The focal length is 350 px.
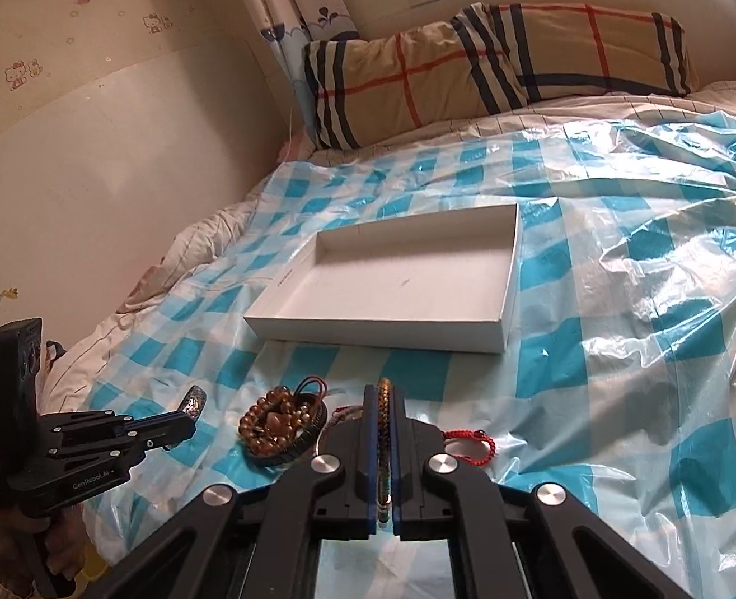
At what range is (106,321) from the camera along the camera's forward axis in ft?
1.98

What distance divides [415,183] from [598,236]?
452mm

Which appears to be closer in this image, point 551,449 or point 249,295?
point 551,449

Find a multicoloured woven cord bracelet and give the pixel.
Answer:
(383, 431)

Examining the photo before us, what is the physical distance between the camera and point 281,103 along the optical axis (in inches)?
48.61

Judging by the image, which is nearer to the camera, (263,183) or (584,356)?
(584,356)

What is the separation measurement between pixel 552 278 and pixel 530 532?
0.858 ft

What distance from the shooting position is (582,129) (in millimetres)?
543

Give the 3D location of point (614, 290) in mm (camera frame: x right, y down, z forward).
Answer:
(190, -9, 217)

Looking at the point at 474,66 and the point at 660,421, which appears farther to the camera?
the point at 474,66

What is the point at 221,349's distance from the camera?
0.42 meters

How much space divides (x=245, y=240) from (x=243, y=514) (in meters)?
0.78

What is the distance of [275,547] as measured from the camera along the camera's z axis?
0.05 m

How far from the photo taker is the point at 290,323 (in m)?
0.35

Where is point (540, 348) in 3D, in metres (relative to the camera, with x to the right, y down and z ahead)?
(0.130, 0.037, 0.237)

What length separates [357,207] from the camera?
66.9cm

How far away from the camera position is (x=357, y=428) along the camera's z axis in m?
0.10

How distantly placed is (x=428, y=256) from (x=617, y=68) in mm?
824
